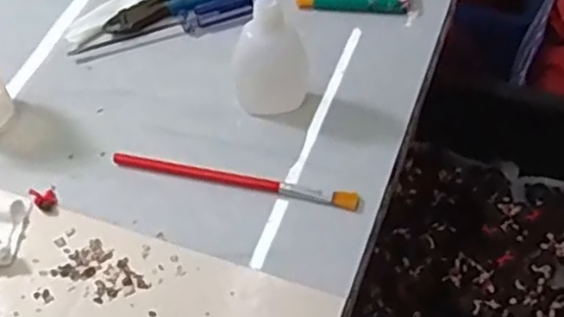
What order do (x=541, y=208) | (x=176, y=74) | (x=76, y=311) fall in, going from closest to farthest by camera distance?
(x=76, y=311)
(x=176, y=74)
(x=541, y=208)

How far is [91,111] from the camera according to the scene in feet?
1.435

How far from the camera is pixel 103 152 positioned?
1.367 ft

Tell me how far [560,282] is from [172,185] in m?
0.456

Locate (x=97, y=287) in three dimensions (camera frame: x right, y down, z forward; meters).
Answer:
(-0.098, 0.069, 0.363)

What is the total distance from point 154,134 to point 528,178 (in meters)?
0.475

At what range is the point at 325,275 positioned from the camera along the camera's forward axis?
14.32 inches

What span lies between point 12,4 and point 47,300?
0.229 metres

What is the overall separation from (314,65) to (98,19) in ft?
0.498

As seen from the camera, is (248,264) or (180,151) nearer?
(248,264)

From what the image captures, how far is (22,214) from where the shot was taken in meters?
0.389

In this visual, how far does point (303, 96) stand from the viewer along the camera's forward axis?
0.438 m

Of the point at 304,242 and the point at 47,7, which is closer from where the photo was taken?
the point at 304,242

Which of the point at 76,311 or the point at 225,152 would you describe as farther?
the point at 225,152

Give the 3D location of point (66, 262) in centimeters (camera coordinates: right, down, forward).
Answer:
(-11.6, 5.7, 37.2)

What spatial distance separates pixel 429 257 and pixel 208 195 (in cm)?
33.4

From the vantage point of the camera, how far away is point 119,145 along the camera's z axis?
421 mm

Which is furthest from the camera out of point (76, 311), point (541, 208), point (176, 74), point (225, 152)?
point (541, 208)

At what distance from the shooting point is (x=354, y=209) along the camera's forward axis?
387 mm

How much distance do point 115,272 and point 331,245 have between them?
0.386ft

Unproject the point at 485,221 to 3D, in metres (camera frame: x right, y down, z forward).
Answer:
(0.207, 0.065, 0.685)

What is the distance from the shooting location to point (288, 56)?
395mm

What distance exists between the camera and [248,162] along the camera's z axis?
0.412 meters
